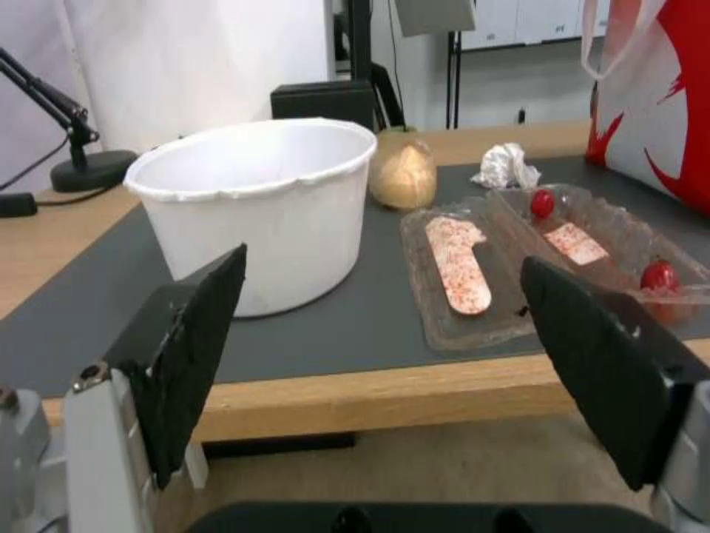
Roughly how far is the point at <18, 204> from the point at <103, 58> in the actual scene? Report lengths in inches. Round it. ~13 inches
Work out whether the point at <484, 86> or the point at <468, 346> is the more distant one. The point at <484, 86>
Depth of the point at <103, 58> from the viewer? Report lengths in inches. Round it. ~31 inches
Please tell me whether the point at <18, 204> or the point at <623, 332> is farther from the camera. The point at <18, 204>
Please report the distance between the lens and the point at <34, 129>. Report lengths in inches. Round it. ~29 inches
Find the depth of the point at <204, 161>. Report lengths in inches. Round it. ~16 inches
